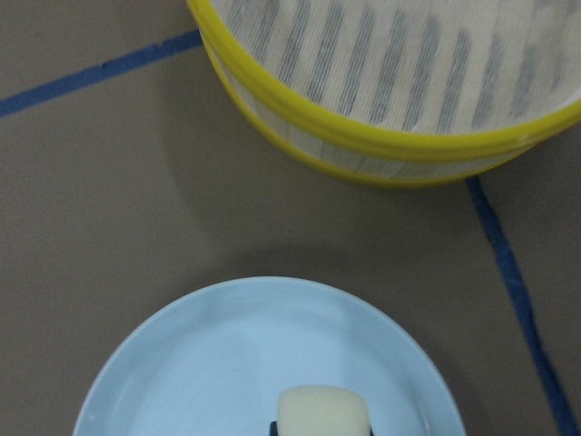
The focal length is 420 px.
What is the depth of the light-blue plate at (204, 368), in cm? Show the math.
True span ≈ 14.5 cm
Opposite edges: (112, 356), (426, 356)
Apparent span = 426 - 112 = 314 px
Depth = focal length · true span / apparent span = 420 · 14.5 / 314 = 19.4 cm
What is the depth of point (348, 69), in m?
0.20
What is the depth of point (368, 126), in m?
0.16
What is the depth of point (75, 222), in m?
0.23
